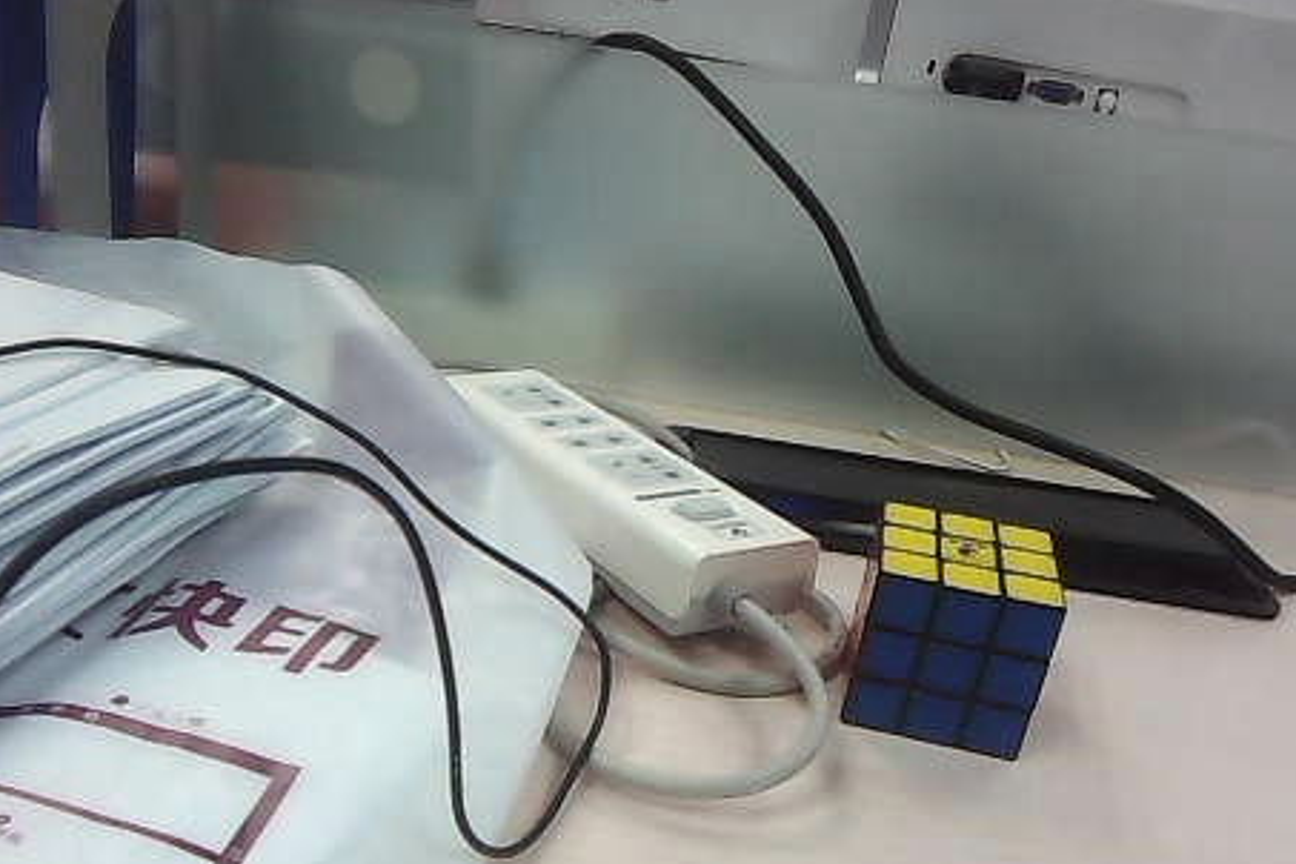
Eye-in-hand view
- Splitting the photo down the middle, which half would be safe to throw away if the colour cube at (962,602) is needed, left or right?
= left
- If a push sent the white power strip sliding away from the colour cube at (962,602), which direction would it head from the camera's viewpoint, right or left?
= left
